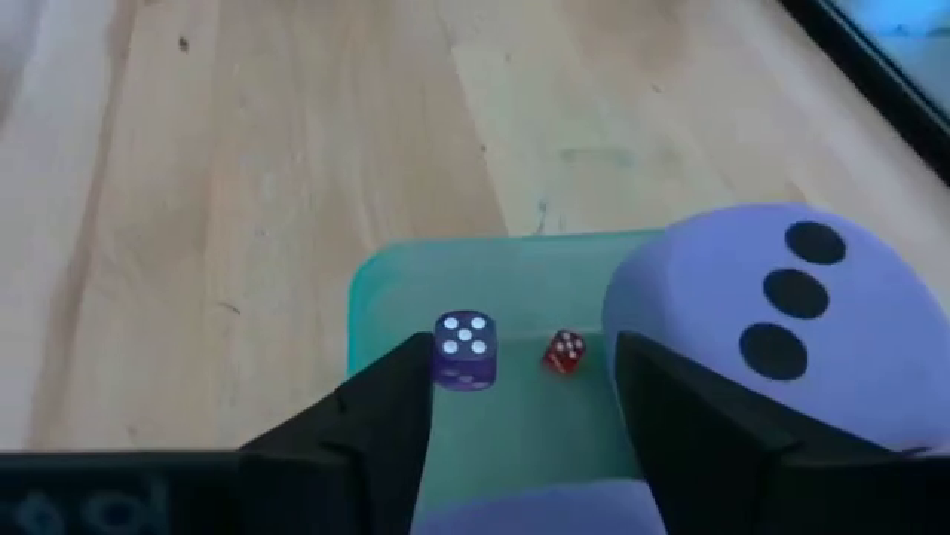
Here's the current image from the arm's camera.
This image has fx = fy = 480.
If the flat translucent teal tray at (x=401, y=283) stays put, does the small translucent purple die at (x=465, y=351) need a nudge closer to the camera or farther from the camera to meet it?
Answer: farther
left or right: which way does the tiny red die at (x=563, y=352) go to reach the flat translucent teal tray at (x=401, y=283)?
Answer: left
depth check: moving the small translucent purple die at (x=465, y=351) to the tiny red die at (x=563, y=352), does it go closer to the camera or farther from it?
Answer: farther
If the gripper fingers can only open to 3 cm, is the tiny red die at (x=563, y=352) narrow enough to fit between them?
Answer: yes
